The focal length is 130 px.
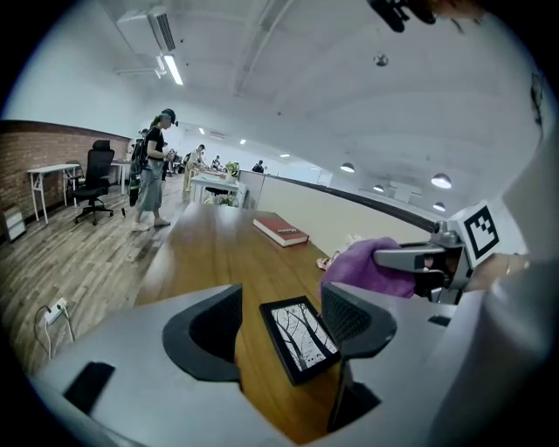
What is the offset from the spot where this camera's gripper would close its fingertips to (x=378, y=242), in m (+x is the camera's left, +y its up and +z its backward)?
(-0.147, 0.019, -0.070)

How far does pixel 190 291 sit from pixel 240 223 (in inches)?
16.91

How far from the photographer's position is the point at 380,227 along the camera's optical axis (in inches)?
14.48

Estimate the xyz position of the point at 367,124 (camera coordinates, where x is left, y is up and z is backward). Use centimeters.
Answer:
(-242.6, 272.3, -281.5)

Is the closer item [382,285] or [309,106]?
[382,285]

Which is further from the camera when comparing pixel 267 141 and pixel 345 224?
pixel 267 141

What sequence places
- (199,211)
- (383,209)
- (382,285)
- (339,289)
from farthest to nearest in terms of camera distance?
(199,211) > (383,209) > (382,285) > (339,289)

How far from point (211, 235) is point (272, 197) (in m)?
0.735

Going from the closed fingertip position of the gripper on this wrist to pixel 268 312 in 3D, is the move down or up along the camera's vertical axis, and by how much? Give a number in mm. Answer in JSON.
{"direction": "down", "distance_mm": 124}

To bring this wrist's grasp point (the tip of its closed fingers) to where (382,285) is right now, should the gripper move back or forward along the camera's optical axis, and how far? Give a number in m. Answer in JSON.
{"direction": "forward", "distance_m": 0.055}

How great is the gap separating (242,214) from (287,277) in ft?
1.741

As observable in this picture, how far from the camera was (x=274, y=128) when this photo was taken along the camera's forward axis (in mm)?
3921

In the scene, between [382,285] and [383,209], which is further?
[383,209]

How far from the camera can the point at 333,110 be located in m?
2.895

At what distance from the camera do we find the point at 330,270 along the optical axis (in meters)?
0.203

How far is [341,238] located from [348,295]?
0.475 m

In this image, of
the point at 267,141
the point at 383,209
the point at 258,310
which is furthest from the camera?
the point at 267,141

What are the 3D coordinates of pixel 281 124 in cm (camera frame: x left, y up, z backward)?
(-1.0, 326.6, -386.6)

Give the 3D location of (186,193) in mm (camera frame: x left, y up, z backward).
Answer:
(2940, 842, -3507)

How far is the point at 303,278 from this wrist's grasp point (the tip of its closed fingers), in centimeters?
28.3

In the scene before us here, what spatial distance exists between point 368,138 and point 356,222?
15.360 feet

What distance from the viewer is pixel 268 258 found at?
0.416 metres

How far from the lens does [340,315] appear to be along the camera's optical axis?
2.55 inches

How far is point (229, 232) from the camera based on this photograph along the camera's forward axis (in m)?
0.508

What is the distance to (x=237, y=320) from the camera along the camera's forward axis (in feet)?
0.247

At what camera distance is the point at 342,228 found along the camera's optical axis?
497 millimetres

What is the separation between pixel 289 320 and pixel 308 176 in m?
5.891
